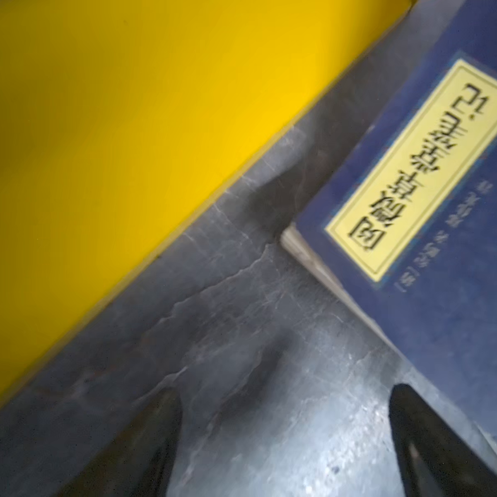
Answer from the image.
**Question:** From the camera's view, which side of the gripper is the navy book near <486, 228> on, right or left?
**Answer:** Right.

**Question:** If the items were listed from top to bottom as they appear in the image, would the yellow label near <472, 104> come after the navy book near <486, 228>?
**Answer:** No.

